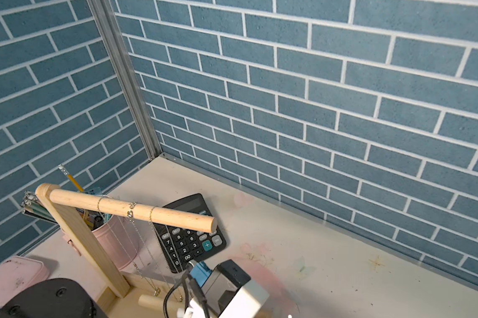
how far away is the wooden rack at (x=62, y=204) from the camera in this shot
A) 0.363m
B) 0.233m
A
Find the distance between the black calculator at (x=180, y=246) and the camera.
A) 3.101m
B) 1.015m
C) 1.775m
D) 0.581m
D
